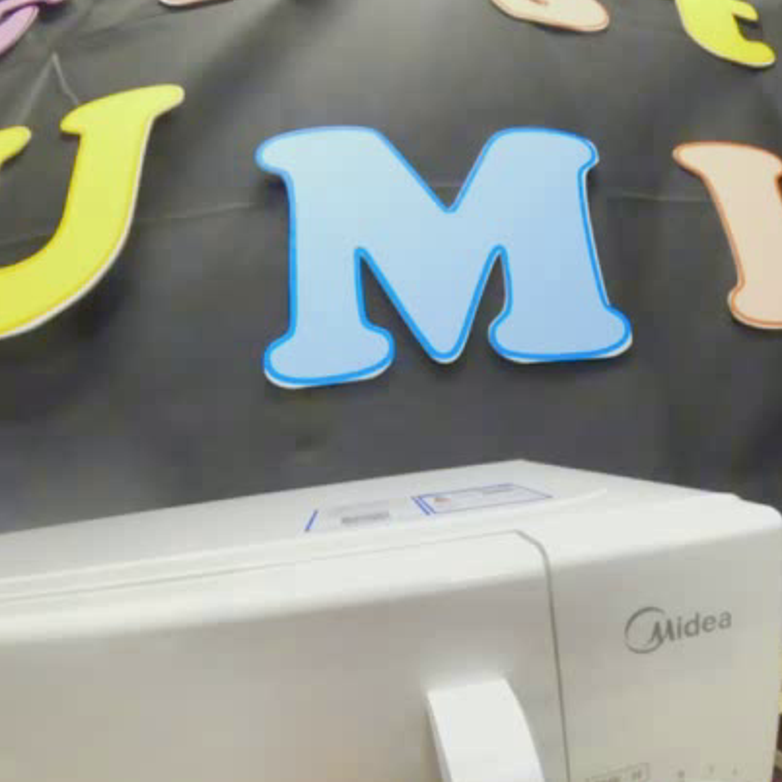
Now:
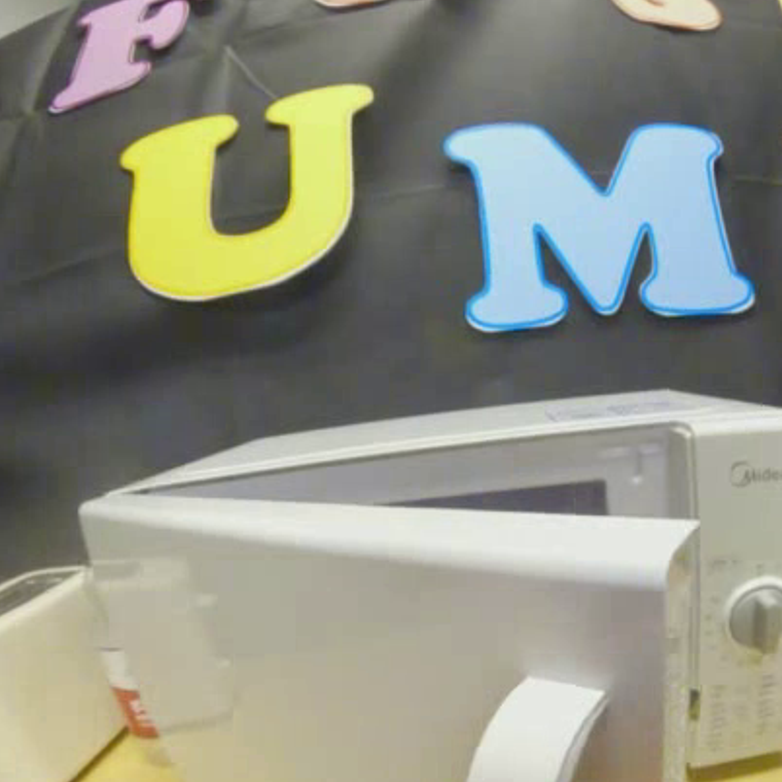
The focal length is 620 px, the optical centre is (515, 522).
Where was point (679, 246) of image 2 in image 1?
[540, 274]
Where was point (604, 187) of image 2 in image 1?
[448, 202]
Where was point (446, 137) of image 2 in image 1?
[261, 143]
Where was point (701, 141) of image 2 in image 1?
[572, 148]
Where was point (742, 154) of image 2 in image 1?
[621, 165]
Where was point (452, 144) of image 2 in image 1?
[265, 152]
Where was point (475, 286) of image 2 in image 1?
[278, 330]
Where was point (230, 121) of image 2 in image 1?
[24, 132]
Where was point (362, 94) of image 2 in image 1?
[171, 96]
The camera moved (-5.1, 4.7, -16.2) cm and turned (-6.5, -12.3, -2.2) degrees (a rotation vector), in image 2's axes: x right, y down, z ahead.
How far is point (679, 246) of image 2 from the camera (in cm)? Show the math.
Same point in image 1: (540, 274)
Lens distortion: too large to triangulate
Estimated depth ≈ 68.7 cm
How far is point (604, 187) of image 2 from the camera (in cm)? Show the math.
Same point in image 1: (448, 202)
Lens distortion: too large to triangulate
Estimated depth ≈ 66.9 cm
